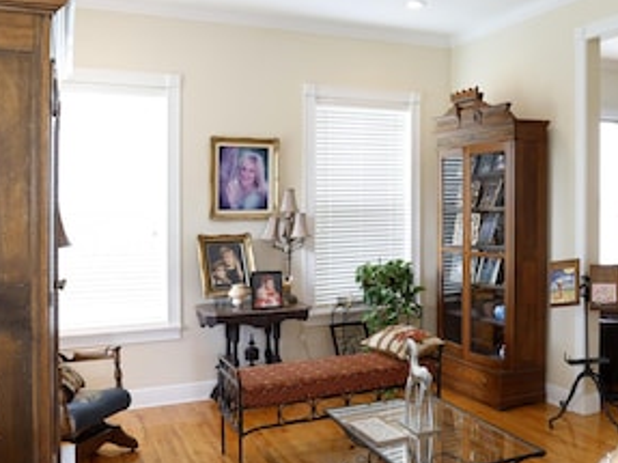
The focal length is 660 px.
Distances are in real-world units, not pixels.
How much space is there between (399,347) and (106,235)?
2279 mm

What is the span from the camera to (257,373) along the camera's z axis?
4023 millimetres

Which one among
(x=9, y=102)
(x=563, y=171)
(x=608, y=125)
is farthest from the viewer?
(x=608, y=125)

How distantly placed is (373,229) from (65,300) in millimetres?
2373

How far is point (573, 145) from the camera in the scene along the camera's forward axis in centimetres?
441

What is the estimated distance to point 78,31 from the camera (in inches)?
195

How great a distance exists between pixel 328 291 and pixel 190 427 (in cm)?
152

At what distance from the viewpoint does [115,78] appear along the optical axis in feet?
16.2

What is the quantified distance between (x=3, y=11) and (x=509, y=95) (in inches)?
156

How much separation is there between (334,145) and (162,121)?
53.1 inches

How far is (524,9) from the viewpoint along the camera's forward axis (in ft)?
15.7

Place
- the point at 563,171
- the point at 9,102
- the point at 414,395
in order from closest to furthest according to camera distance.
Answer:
the point at 9,102, the point at 414,395, the point at 563,171

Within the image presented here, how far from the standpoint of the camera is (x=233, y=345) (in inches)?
200

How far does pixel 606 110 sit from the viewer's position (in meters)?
6.39

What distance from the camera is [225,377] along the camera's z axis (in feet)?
13.3

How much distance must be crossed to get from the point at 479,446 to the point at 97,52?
374cm

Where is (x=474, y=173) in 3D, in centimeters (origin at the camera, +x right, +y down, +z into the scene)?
(129, -45, 496)

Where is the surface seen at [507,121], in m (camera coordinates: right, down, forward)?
(1.42, -0.78, 4.53)

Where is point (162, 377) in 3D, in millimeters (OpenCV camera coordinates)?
(-1031, 1071, 5169)

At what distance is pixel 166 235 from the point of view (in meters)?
5.13

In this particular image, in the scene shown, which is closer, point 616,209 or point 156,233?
point 156,233

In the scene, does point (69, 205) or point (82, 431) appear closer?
point (82, 431)

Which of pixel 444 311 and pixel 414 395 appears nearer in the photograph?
pixel 414 395
